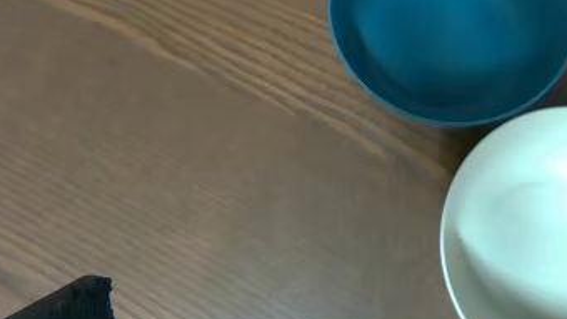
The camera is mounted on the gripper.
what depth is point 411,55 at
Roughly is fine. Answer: about 40 centimetres
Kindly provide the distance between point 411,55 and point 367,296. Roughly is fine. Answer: about 18 centimetres
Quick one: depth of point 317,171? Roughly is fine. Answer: about 40 centimetres
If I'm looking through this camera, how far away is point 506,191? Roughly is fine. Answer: about 37 centimetres
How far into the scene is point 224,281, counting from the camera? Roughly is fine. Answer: about 39 centimetres
